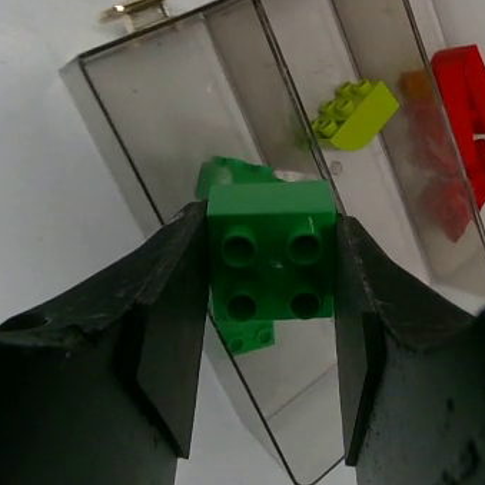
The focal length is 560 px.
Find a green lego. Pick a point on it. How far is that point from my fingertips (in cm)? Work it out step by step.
Where the fingertips would meet: at (271, 224), depth ≈ 14.9 cm
Green lego: at (271, 231), depth ≈ 14.2 cm
Ahead = object depth − fingertip depth = 14.2 − 14.9 = -0.7 cm
Right of the fingertips ≈ 0.0 cm
Down from the fingertips ≈ 0.1 cm
Straight-line distance = √(ahead² + right² + down²) = √((-0.7)² + 0.0² + 0.1²) = 0.7 cm
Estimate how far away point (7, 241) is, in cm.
24.9
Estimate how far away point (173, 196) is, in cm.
28.6
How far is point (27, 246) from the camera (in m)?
0.253
